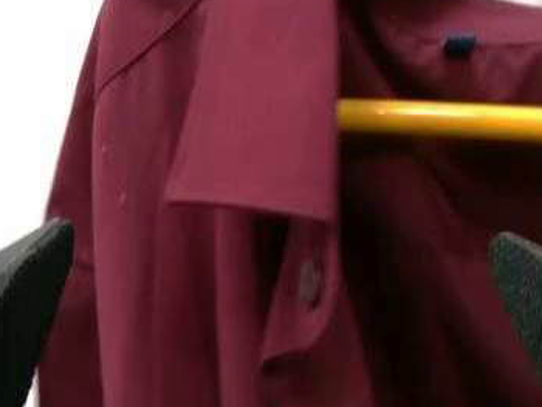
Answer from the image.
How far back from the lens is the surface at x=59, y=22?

Roughly 0.614 m.

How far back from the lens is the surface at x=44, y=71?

Roughly 0.610 m.

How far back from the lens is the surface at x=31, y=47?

Roughly 0.609 m.

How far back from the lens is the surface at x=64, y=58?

Roughly 0.605 m.

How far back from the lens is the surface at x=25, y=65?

Roughly 0.608 m.

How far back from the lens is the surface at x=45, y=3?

Roughly 0.613 m.

